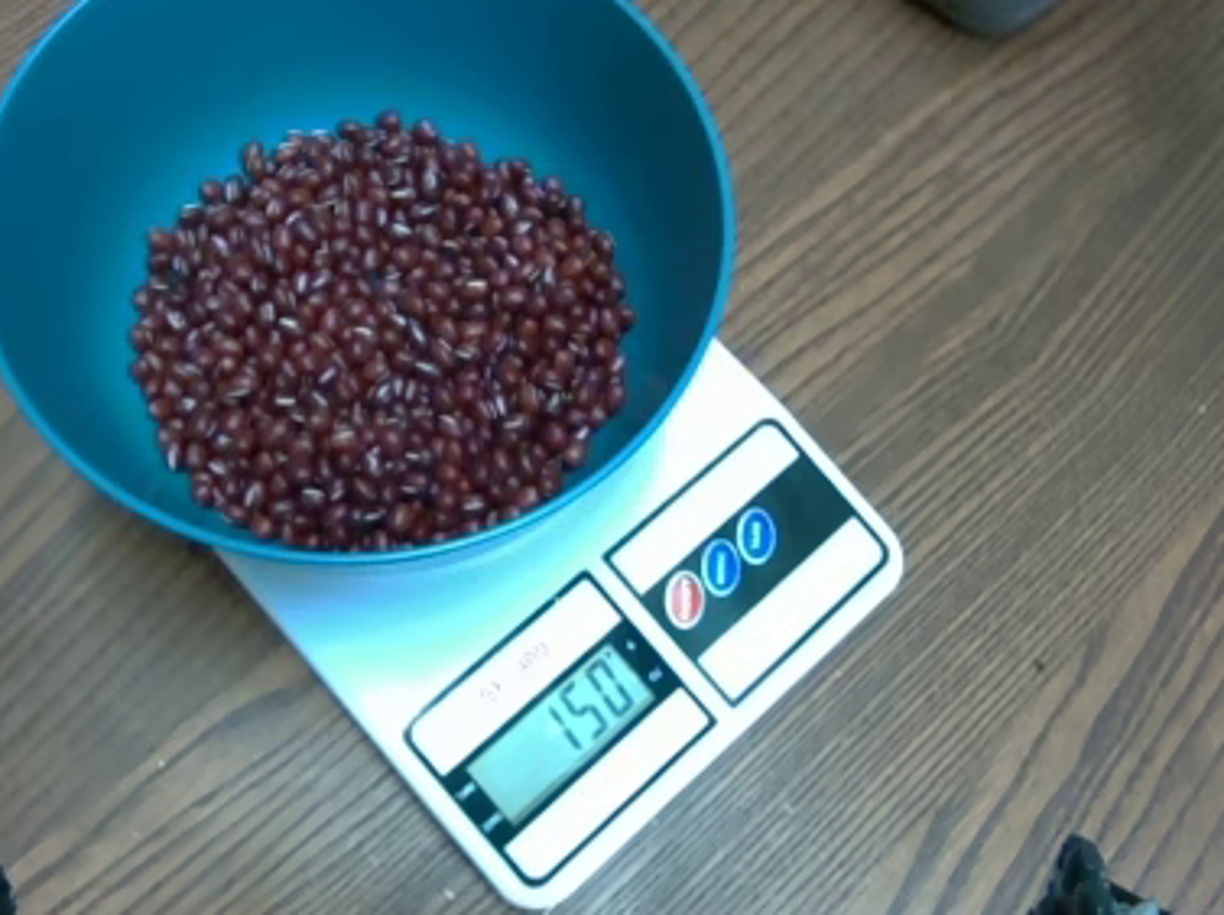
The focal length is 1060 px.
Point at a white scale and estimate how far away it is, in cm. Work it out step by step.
Pixel: (553, 663)
Endpoints: (376, 741), (780, 405)
Size in the image = sqrt((780 - 376)^2 + (741 - 405)^2) = 525 px
Actual size ≈ 15.1 cm
Depth = focal length * actual size / size in the image = 1060 * 15.1 / 525 = 30.5 cm
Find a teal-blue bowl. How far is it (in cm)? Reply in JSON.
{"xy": [206, 56], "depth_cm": 27.2}
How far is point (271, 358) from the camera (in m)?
0.271
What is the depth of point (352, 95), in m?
0.297
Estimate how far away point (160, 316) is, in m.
0.279
